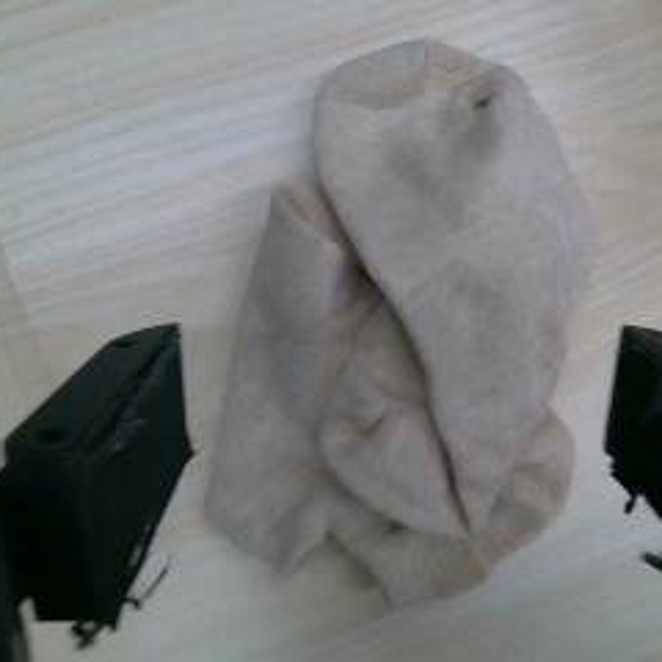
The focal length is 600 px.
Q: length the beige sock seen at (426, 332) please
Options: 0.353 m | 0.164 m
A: 0.164 m
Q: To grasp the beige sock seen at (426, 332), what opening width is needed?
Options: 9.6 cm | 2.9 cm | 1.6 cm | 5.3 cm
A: 9.6 cm
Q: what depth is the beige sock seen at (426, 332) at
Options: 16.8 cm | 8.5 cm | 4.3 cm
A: 16.8 cm
